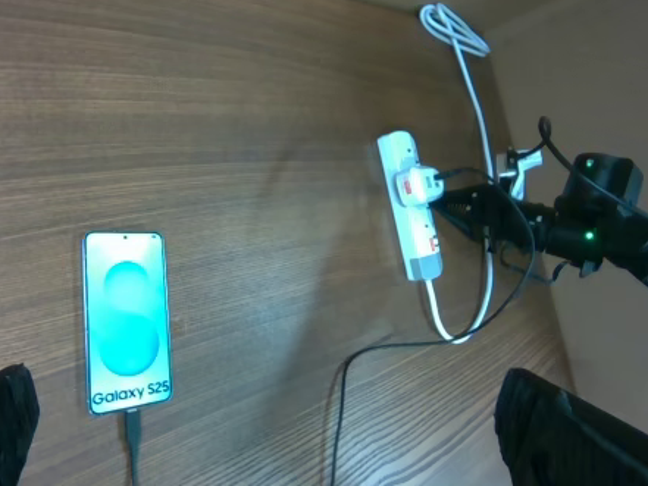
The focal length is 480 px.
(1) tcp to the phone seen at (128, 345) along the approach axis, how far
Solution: 23.5cm forward.
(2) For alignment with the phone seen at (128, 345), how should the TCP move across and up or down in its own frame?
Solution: It's 12.0cm left and 19.0cm down.
